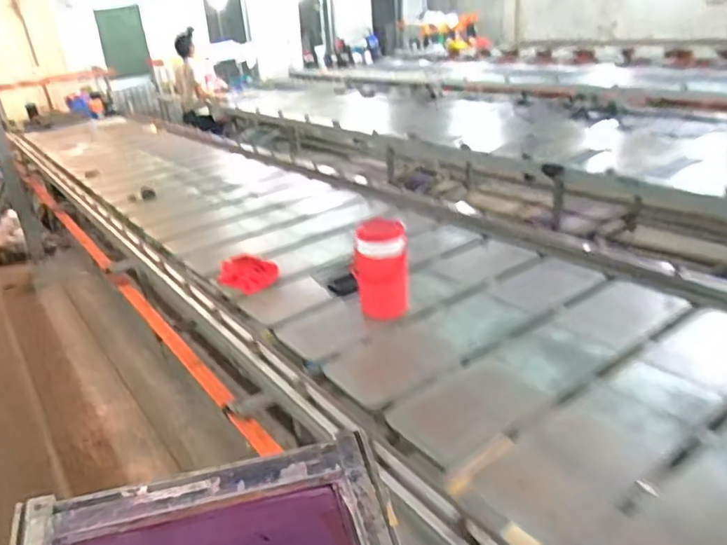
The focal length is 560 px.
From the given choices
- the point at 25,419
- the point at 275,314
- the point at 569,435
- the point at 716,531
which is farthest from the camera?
the point at 25,419

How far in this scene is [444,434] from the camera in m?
1.134

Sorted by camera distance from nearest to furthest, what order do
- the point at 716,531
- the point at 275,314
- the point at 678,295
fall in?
the point at 716,531, the point at 678,295, the point at 275,314

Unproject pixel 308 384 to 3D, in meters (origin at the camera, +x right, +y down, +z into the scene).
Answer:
(-0.122, 0.247, 1.227)

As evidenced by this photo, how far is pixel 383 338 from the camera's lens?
147.6cm

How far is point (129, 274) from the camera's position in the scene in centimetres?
250.3

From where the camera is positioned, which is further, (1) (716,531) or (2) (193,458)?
(2) (193,458)

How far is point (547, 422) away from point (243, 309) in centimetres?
95.4

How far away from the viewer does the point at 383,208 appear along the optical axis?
2191 millimetres

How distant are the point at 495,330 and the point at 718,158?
160.8cm

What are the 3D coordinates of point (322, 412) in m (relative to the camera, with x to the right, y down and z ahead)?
(-0.086, 0.289, 1.151)

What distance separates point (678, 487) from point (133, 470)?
67.73 inches

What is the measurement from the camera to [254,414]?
2173mm

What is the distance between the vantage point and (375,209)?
2.198m

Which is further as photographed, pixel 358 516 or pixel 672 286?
pixel 672 286

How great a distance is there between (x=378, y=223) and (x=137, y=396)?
1527mm

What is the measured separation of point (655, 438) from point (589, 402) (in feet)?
0.462

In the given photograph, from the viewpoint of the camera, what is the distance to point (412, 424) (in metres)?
1.160

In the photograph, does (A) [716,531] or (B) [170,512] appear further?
(A) [716,531]

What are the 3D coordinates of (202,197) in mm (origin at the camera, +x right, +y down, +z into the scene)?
(-716, -334, 2424)

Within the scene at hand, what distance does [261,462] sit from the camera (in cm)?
64.1

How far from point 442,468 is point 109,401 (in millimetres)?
1787

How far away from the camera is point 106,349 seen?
2.646m
